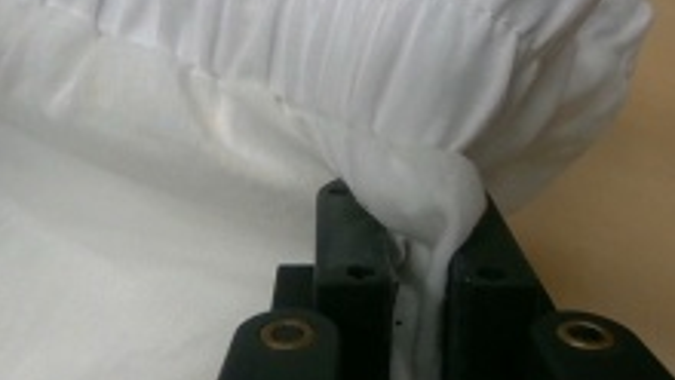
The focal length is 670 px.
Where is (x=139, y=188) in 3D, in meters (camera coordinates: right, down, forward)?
(-0.035, 0.000, 0.118)

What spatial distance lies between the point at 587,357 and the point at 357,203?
36mm

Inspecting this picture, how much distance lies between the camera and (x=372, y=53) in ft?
0.292

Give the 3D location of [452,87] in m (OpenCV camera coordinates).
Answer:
(0.015, -0.013, 0.086)

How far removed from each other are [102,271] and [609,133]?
180 millimetres

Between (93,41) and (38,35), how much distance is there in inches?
0.47

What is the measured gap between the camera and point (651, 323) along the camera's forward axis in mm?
190

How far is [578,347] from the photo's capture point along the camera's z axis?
6.6cm

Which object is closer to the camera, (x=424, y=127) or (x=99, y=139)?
(x=424, y=127)

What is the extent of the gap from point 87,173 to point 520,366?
86 mm

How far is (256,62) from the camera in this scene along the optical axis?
0.100m

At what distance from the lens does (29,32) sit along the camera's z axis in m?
0.116

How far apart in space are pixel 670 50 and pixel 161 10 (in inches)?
8.27

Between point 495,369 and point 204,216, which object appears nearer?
point 495,369

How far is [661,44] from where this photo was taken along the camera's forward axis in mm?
252

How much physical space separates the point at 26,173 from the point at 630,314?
0.535 feet

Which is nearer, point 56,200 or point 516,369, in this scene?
point 516,369

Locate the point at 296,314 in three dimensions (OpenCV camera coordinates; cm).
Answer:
(-0.4, 1.3, 7.1)

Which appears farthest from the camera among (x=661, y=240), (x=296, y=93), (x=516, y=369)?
(x=661, y=240)

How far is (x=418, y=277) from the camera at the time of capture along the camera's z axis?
0.276ft

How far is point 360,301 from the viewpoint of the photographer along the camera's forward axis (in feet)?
0.241

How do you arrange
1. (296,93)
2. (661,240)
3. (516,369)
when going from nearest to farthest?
(516,369)
(296,93)
(661,240)

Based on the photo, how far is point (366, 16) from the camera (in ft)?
0.297
